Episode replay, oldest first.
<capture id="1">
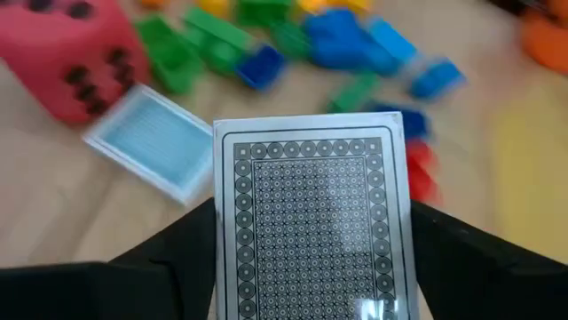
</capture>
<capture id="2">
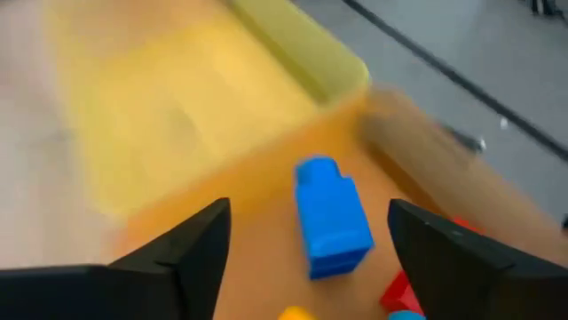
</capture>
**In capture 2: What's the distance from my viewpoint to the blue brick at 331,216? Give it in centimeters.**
13.8 cm.

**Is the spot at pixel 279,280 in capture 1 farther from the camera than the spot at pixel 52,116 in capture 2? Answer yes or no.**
No.

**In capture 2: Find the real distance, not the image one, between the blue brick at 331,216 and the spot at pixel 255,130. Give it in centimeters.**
13.2 cm.

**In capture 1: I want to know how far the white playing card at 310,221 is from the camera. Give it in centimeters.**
9.5 cm.

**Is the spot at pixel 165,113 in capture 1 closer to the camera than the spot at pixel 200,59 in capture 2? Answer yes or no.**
Yes.

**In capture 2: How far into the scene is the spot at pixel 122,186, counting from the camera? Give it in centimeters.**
22.6 cm.

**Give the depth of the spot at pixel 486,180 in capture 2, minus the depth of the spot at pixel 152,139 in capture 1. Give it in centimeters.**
-8.3 cm.

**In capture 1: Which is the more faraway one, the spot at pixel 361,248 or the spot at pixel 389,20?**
The spot at pixel 389,20.

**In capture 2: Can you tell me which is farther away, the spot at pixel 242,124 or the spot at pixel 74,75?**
The spot at pixel 74,75.

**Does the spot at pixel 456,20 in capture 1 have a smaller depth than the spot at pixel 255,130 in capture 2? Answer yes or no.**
No.

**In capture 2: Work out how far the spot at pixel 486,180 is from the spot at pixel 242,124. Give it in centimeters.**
18.2 cm.

